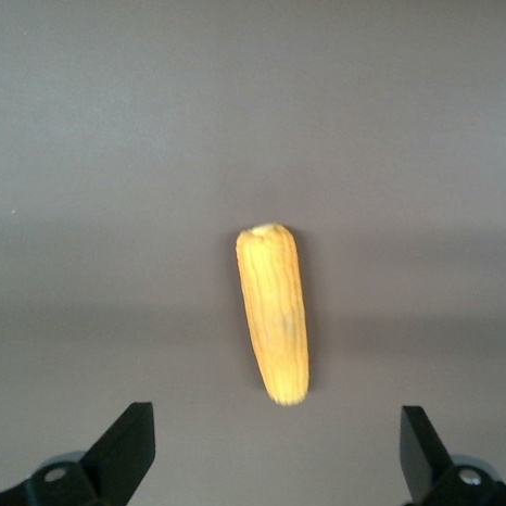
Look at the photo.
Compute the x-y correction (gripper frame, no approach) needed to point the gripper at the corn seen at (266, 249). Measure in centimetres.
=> left by 2.1, then up by 5.0
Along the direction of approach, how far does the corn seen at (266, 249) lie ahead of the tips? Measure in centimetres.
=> 17.4
